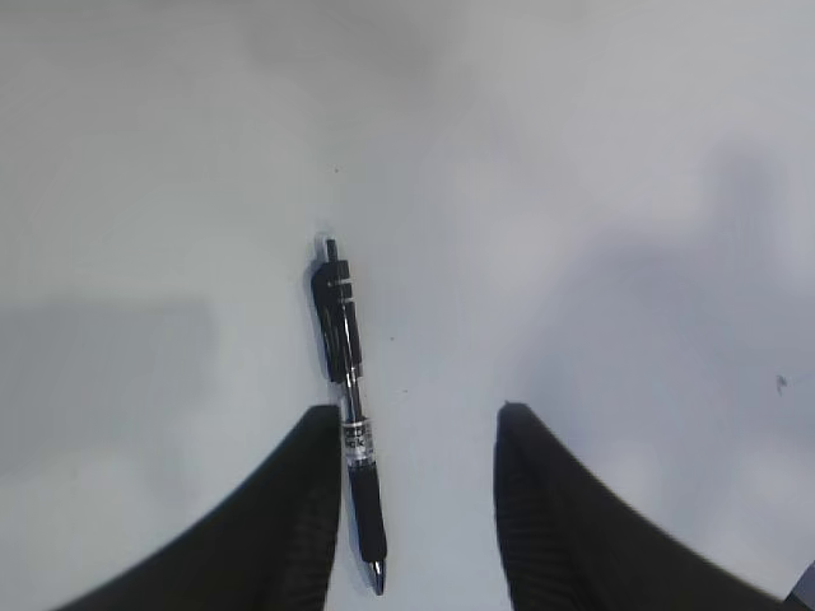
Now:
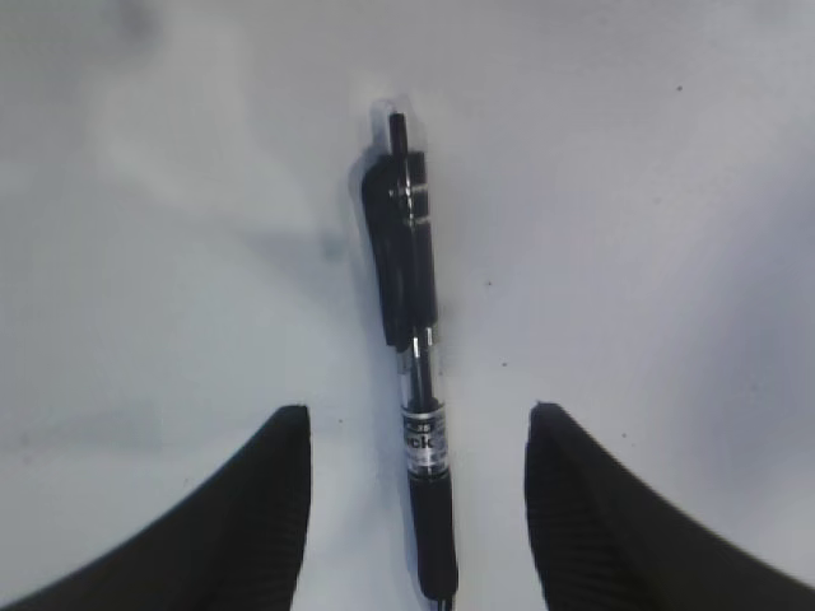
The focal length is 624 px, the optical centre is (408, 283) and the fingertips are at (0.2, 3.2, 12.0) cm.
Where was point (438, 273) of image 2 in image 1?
[360, 332]
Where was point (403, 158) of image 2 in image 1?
[335, 263]
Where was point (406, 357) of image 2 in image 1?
[343, 386]
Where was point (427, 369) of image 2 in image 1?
[357, 393]
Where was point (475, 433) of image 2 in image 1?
[390, 439]
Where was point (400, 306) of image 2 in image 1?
[338, 352]
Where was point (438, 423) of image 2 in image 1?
[366, 429]
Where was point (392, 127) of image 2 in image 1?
[328, 247]
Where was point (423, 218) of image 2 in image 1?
[349, 298]
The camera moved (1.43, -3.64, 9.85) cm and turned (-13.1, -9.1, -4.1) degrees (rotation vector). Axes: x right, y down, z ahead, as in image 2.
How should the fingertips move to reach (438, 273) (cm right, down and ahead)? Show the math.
Same point in image 1: (360, 332)
Lens distortion: small
Without the rotation = (360, 332) rotated by (13.1, 9.1, 4.1) degrees = (461, 188)
Shift in y = 188 - 273 = -85 px
Pixels from centre = 188 - 283 = -95 px
Depth = (focal length * move down - pixels from centre * move ahead) / shift = (624 * (-3.64) - (-95) * 9.85) / (-85) = (-2271.36 - (-935.75)) / (-85) = -1335.61 / (-85) = 15.7 cm
Right of the camera = (x - centre x) * depth / focal length = (438 - 408) * 15.7 / 624 = 0.8 cm
Down from the camera = (y - centre y) * depth / focal length = (273 - 283) * 15.7 / 624 = -0.3 cm
From the fingertips = (right, down, depth) - fingertips = (0.8, -0.3, 15.7) - (0.2, 3.2, 12.0) = (0.6, -3.5, 3.7) cm
Would the fingertips close on that exact spot? no
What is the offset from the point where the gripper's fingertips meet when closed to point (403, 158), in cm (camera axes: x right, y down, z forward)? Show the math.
Same point in image 1: (335, 263)
Lens distortion: small
Without the rotation = (335, 263) rotated by (13.1, 9.1, 4.1) degrees = (441, 115)
Shift in y = 115 - 158 = -43 px
Pixels from centre = 115 - 283 = -168 px
Depth = (focal length * move down - pixels from centre * move ahead) / shift = (624 * (-3.64) - (-168) * 9.85) / (-43) = (-2271.36 - (-1654.8)) / (-43) = -616.56 / (-43) = 14.3 cm
Right of the camera = (x - centre x) * depth / focal length = (403 - 408) * 14.3 / 624 = -0.1 cm
Down from the camera = (y - centre y) * depth / focal length = (158 - 283) * 14.3 / 624 = -2.9 cm
From the fingertips = (right, down, depth) - fingertips = (-0.1, -2.9, 14.3) - (0.2, 3.2, 12.0) = (-0.3, -6.1, 2.3) cm
Would the fingertips close on that exact spot? no
